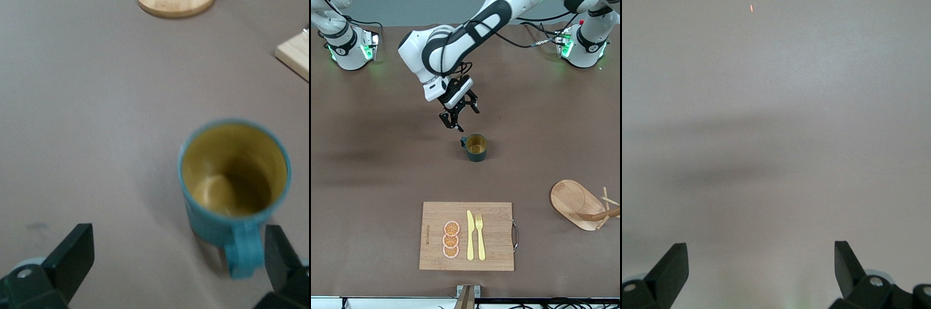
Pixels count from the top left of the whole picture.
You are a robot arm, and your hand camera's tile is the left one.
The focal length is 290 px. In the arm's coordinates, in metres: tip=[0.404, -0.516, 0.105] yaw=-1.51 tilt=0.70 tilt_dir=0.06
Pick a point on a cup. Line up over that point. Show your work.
Cup: pixel (233, 179)
Going straight down, the gripper lands at: (188, 276)
Offset right in the picture ≈ 0.048 m
Offset up in the picture ≈ 0.092 m
Picture right, in the arm's axes = (cos(yaw), sin(yaw)) = (cos(-1.51), sin(-1.51)) = (0.061, -0.998)
Picture up, in the arm's axes = (-sin(yaw), cos(yaw)) = (0.998, 0.061)
Move = offset right × picture right + offset up × picture up = 0.048 × (0.061, -0.998) + 0.092 × (0.998, 0.061) = (0.095, -0.042) m
Goal = tip + move = (0.404, -0.516) + (0.095, -0.042) = (0.499, -0.558) m
Length of the move = √(0.095² + (-0.042)²) = 0.104 m
Lined up to begin with (within 0.02 m)? 0.104 ≥ 0.02, so no
